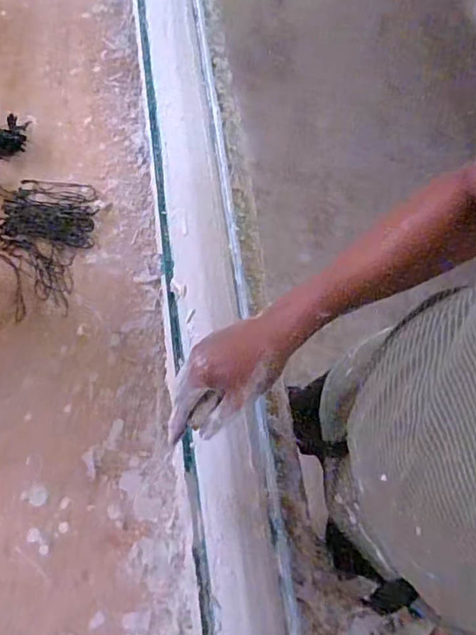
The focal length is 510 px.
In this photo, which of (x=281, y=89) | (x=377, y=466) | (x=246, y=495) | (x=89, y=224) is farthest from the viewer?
(x=281, y=89)

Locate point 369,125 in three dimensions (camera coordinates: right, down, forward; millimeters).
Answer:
(464, -681, 1765)

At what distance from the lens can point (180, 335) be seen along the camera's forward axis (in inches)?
25.81

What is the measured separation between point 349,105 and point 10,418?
158.2cm

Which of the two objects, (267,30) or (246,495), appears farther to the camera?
(267,30)

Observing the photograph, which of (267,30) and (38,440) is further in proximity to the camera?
(267,30)

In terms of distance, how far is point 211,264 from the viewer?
0.678 m

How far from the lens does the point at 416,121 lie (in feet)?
5.704

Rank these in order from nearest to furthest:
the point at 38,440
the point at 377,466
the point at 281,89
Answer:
the point at 377,466, the point at 38,440, the point at 281,89

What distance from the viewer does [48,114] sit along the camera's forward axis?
80.9 cm

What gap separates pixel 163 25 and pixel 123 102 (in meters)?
0.139

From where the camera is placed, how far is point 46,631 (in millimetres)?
626

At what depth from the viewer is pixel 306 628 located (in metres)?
0.606

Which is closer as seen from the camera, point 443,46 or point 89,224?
point 89,224

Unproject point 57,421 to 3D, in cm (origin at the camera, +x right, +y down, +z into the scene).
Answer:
(-24.4, 13.8, 68.8)

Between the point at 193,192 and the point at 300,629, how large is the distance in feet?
1.823

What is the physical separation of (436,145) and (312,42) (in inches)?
24.03

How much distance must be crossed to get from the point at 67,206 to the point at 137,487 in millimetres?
421

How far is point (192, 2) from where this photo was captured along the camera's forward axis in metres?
0.823

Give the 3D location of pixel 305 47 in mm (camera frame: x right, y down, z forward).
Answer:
(252, -1010, 1833)

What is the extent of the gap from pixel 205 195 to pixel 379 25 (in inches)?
64.18

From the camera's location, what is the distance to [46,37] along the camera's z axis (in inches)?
33.57

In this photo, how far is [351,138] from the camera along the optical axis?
1763 mm
